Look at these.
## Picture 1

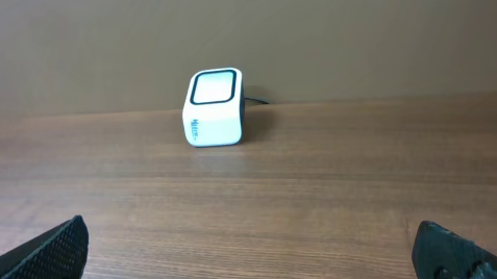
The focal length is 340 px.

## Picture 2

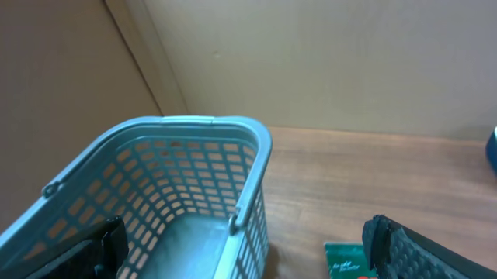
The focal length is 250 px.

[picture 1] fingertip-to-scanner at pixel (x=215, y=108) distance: 16.5 inches
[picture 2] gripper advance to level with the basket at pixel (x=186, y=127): 11.4 inches
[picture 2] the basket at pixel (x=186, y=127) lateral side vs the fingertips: left
